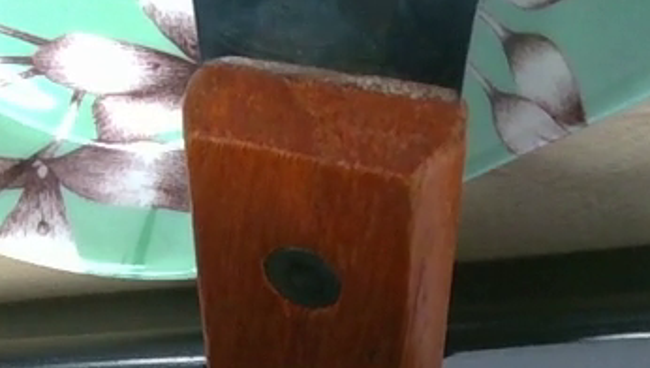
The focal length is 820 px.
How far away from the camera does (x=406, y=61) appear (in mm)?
72

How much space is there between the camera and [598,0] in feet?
0.317

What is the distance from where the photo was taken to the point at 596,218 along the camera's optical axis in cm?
13.2

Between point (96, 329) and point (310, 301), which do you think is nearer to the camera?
point (310, 301)

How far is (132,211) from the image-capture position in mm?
134

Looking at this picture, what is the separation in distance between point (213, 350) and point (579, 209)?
72 millimetres

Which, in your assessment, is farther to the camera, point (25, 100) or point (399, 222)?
point (25, 100)

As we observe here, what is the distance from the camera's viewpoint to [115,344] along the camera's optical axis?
160 millimetres

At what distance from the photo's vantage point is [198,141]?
0.072 meters

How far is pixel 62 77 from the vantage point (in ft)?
0.392

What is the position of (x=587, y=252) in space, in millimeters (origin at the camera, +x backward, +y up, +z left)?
(-139, -12, -45)

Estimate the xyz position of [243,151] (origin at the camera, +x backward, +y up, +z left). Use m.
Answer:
(-0.071, 0.003, 0.007)

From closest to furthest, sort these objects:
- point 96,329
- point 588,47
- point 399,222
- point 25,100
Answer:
point 399,222
point 588,47
point 25,100
point 96,329

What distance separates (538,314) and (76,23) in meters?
0.086

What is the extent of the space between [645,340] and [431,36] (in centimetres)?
10.6

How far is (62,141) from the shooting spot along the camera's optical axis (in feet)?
0.422

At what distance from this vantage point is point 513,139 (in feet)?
0.358

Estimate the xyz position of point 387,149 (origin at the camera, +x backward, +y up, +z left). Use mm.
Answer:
(-69, 3, -5)

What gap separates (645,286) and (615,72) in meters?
0.048

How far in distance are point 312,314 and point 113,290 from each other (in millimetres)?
99

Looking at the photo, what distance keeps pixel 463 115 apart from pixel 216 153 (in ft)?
0.071

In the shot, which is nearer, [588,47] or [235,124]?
[235,124]

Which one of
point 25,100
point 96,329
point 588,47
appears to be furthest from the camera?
point 96,329
